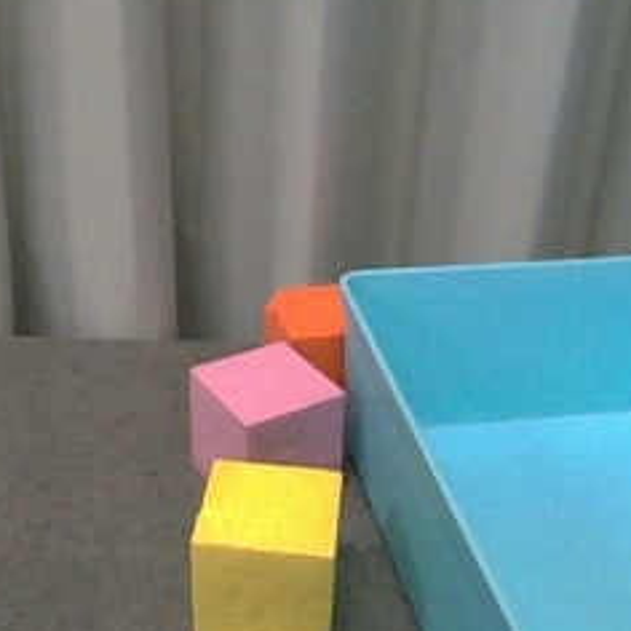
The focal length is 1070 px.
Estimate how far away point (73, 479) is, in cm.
57.9
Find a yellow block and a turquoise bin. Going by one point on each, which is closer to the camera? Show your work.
Yellow block: pixel (263, 549), depth ≈ 42.7 cm
Turquoise bin: pixel (594, 442), depth ≈ 60.6 cm
Compare the depths: 42.7 < 60.6
Answer: yellow block
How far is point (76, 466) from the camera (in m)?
0.589
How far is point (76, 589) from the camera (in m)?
0.502
